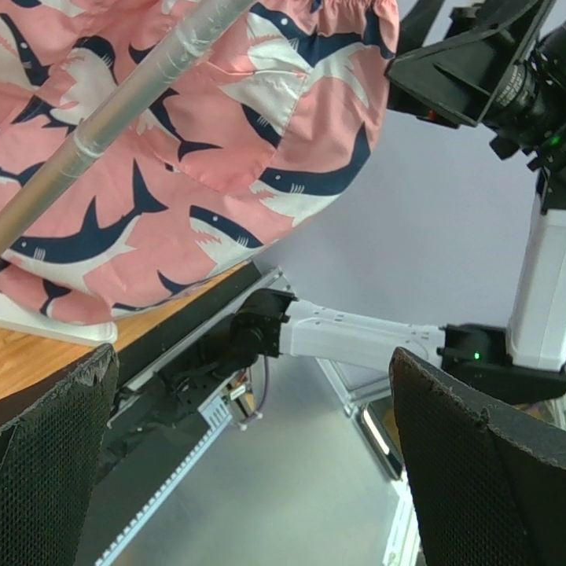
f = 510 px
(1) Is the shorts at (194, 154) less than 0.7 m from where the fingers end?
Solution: yes
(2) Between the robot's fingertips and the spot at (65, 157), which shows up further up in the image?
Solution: the spot at (65, 157)
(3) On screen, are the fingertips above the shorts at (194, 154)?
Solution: no
